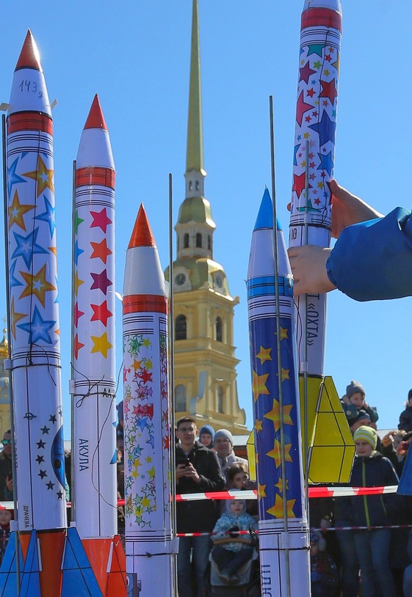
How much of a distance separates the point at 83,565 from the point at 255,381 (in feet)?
2.77

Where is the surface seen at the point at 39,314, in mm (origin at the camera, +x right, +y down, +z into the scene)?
(-554, 58, 3632)

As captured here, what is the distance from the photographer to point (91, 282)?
3.85 meters

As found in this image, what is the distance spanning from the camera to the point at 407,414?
462 inches

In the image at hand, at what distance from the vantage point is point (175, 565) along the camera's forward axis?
320cm

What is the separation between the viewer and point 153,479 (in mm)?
3406

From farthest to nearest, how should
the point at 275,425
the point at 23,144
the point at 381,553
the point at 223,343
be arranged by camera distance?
the point at 223,343 > the point at 381,553 > the point at 23,144 > the point at 275,425

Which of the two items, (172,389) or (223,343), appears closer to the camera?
(172,389)

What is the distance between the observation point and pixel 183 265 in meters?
65.7

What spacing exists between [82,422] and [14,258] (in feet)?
2.03

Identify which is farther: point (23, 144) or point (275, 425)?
point (23, 144)

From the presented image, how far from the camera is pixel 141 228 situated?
3.66 meters

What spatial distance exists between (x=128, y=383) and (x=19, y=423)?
42 cm

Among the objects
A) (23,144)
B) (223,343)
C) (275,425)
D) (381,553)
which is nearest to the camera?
(275,425)

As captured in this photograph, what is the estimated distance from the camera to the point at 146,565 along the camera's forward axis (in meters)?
3.33

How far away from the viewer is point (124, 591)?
362 centimetres

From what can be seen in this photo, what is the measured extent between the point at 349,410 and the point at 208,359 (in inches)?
1954

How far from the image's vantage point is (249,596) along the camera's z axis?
10551mm

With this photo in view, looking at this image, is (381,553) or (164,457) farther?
(381,553)

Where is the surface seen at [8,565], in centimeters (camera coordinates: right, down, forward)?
(-64, 87, 345)

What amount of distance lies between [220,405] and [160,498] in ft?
211

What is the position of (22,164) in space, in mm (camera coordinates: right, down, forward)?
(-612, -443, 3729)

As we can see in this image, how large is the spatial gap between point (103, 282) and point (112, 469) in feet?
2.20
